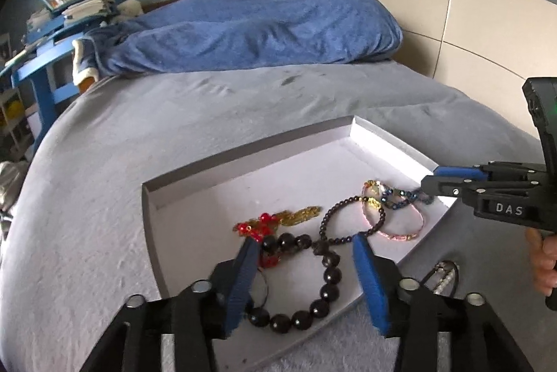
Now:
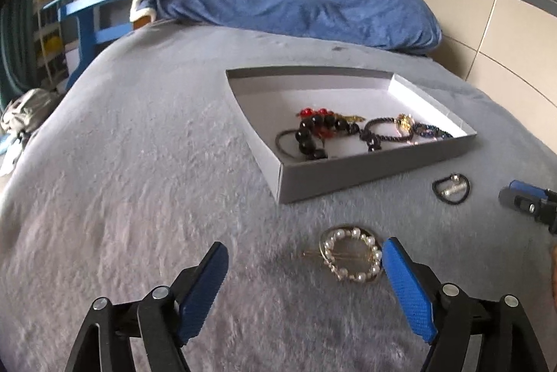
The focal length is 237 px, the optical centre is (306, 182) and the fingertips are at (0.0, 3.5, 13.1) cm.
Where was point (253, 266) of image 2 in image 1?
out of view
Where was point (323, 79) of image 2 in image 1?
[266, 154]
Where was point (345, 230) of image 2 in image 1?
out of view
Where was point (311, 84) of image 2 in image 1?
[249, 165]
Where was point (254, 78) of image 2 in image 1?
[180, 180]
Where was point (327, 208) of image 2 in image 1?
out of view
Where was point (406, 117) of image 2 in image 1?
[374, 186]
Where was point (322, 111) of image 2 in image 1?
[263, 224]
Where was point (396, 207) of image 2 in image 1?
[362, 351]
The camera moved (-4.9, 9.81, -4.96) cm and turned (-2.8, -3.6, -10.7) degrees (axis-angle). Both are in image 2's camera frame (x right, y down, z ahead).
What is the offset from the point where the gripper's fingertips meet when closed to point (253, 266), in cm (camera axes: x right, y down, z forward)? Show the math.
Match in image 1: out of view, so can't triangulate
Depth by eye ≈ 13.0 cm
Right of the camera ≈ -3.1 cm
Down from the camera ≈ 4.9 cm
Offset = (right, down, depth) − fingertips = (-3.1, 4.9, 13.0) − (0.0, 3.5, 13.1) = (-3.1, 1.4, -0.1) cm
Between the fingers? maybe
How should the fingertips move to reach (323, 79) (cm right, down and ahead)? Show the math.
Match in image 1: (266, 154)
Lens distortion: too large to triangulate
Depth by eye ≈ 32.3 cm
Right of the camera ≈ 2.5 cm
Down from the camera ≈ -15.0 cm
Offset = (right, down, depth) − fingertips = (2.5, -15.0, 32.3) − (0.0, 3.5, 13.1) = (2.5, -18.5, 19.2) cm
Between the fingers? no
